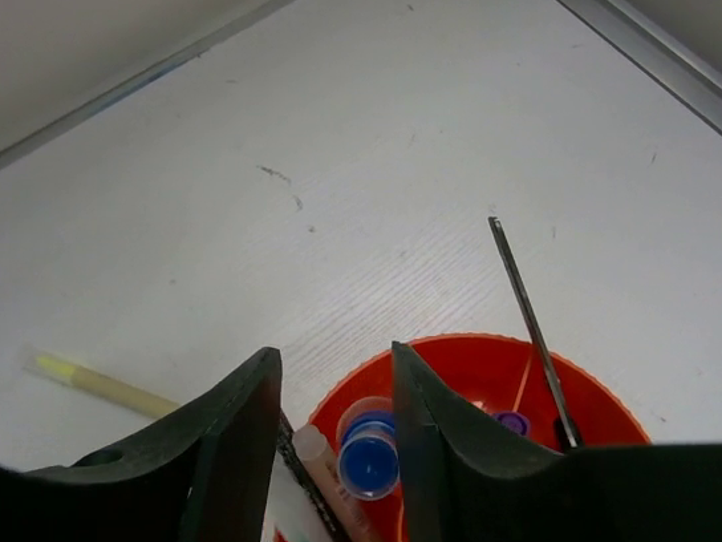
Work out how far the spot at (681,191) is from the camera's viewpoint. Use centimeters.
Around 34.5 centimeters.
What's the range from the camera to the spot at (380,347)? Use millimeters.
Depth: 308 millimeters.
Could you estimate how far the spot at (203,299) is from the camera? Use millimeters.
That's 320 millimeters.
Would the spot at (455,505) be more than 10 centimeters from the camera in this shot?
no
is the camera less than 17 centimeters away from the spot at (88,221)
no
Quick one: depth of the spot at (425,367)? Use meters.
It's about 0.122 meters away.
